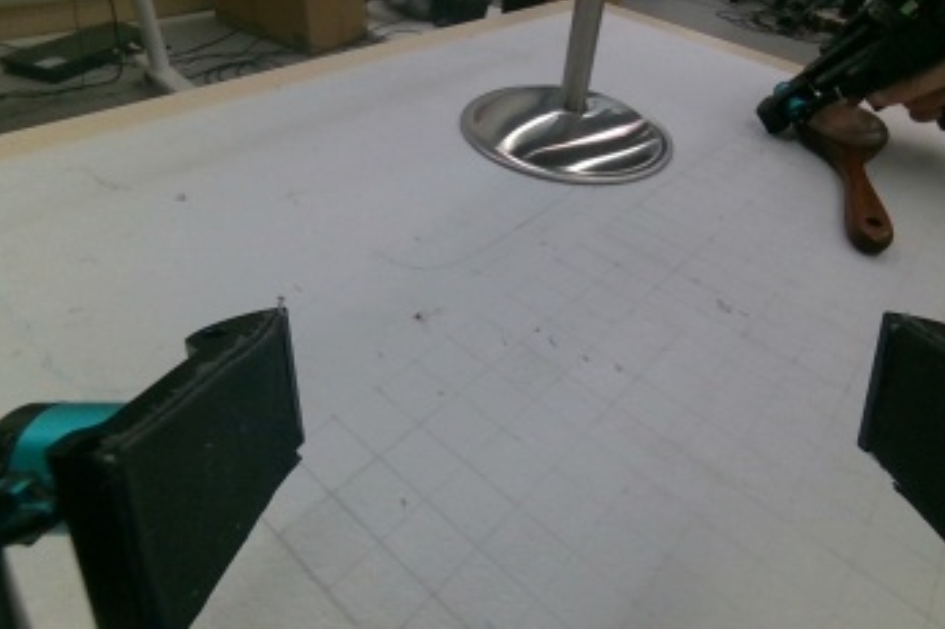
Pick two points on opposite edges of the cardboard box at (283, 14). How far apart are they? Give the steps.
Real size ≈ 58.0 cm
Edges: (216, 14), (366, 14)
Size in the image = 366 - 216 = 150 px
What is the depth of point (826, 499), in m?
0.215
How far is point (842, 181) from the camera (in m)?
0.404
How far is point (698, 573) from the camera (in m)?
0.189
